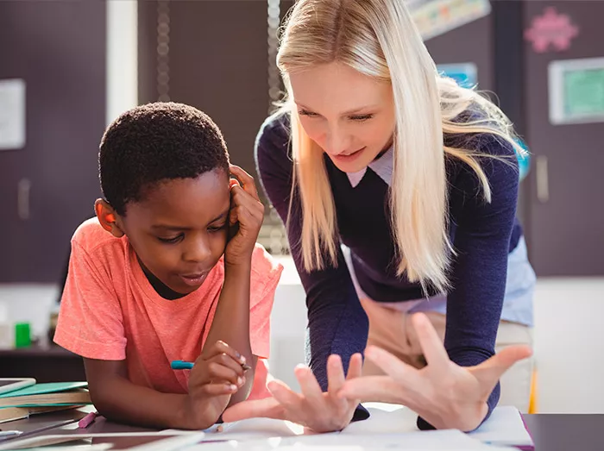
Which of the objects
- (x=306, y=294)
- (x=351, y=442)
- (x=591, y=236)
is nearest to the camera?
(x=351, y=442)

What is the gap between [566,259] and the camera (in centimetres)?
321

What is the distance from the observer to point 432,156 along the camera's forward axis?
3.65 feet

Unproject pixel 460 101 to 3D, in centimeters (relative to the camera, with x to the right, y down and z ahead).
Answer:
(26, -20, 122)

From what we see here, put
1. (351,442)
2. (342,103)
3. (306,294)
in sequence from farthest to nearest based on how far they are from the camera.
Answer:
(306,294) > (342,103) > (351,442)

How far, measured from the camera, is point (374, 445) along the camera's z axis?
2.52 ft

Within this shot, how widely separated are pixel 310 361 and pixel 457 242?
29cm

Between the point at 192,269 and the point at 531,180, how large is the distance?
253 centimetres

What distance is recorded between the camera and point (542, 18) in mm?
3225

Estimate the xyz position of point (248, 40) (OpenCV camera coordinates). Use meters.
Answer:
(-0.26, -0.91, 3.66)

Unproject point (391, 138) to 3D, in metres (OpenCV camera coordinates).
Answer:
(0.14, -0.14, 1.18)

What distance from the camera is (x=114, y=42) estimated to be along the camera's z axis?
3.68 meters

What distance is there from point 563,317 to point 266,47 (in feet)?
6.10

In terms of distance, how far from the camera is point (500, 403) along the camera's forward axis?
4.97 feet

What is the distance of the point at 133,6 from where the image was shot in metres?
3.70

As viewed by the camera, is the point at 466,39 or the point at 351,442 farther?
the point at 466,39

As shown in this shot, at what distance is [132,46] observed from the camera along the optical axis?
12.2 feet

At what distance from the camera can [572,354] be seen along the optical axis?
122 inches

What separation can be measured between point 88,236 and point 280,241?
93.8 inches

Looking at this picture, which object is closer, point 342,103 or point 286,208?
point 342,103

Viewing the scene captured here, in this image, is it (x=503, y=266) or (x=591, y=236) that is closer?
(x=503, y=266)

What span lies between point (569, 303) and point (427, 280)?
6.85 feet

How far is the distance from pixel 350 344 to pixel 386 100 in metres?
0.38
